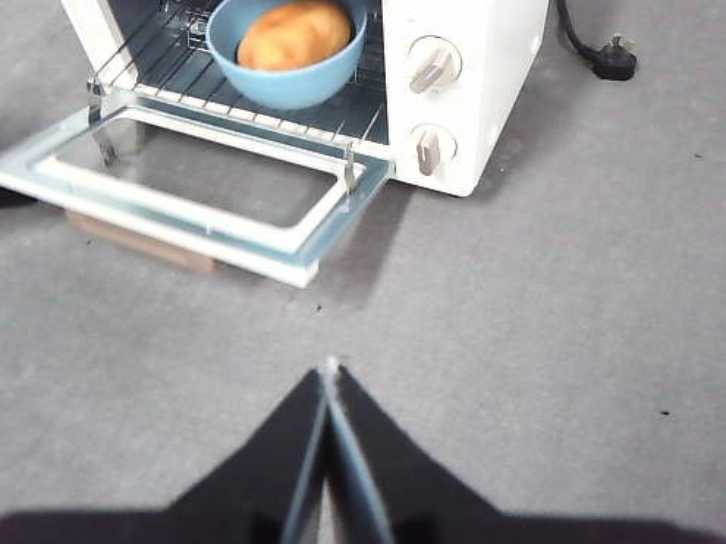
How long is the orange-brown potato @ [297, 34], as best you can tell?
3.4 inches
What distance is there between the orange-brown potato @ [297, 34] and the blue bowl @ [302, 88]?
1.5 inches
